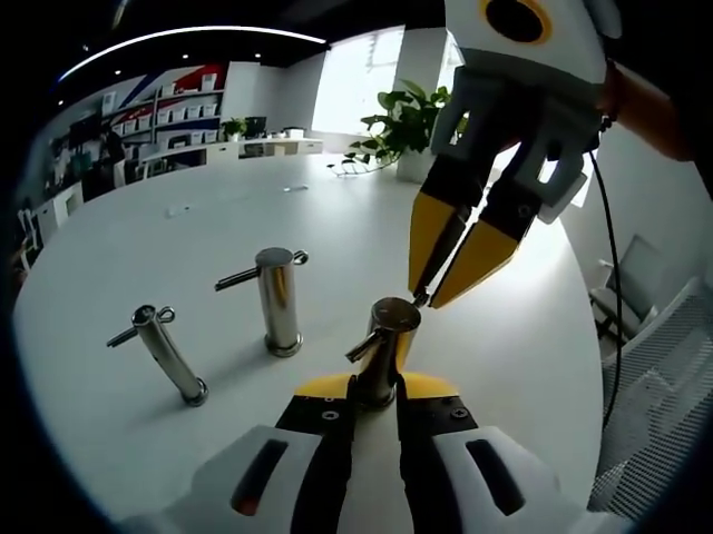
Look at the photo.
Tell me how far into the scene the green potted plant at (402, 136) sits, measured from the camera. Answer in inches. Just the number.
24.8
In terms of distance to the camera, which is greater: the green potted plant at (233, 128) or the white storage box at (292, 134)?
white storage box
